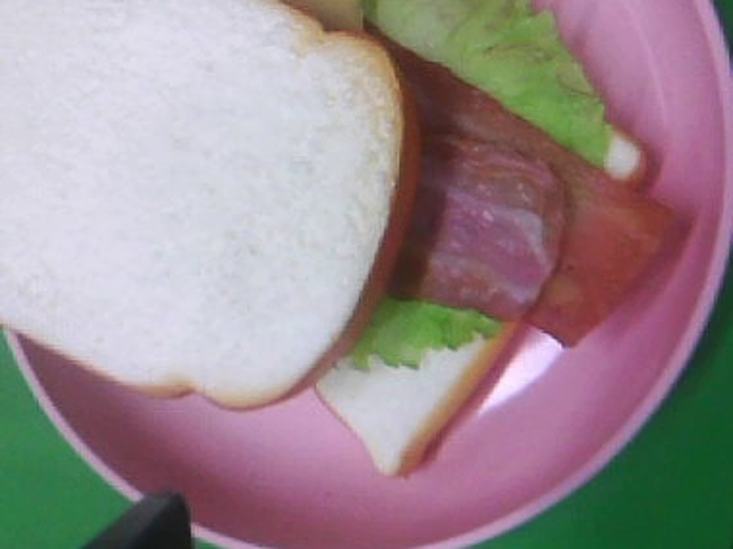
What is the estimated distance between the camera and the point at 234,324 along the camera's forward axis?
0.767 ft

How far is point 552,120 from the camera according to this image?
24.3cm

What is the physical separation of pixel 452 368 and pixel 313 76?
81 millimetres

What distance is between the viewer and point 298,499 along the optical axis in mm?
268

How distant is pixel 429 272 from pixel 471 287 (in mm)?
12

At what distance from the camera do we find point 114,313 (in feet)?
0.80

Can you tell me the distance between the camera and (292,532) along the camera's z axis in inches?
10.18

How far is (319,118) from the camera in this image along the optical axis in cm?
23.2

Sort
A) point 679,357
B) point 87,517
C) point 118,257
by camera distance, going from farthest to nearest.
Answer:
point 87,517, point 118,257, point 679,357

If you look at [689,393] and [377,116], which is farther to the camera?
[689,393]

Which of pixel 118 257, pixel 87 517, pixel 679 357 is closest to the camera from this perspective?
pixel 679 357

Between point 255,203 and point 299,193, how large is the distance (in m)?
0.01

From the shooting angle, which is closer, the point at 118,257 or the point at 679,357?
the point at 679,357

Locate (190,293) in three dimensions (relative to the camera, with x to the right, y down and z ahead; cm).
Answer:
(-4.2, 0.5, 23.8)

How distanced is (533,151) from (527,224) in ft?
0.06

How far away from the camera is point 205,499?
0.878 feet

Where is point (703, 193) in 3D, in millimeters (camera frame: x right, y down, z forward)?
(83, -20, 233)

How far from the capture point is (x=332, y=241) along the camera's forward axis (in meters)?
0.23

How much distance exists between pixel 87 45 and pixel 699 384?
18.0 cm

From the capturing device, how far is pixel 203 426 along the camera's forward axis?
11.22 inches

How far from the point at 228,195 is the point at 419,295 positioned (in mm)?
53

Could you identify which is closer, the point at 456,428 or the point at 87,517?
the point at 456,428

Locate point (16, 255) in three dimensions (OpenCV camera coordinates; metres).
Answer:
(-0.088, -0.005, 0.253)
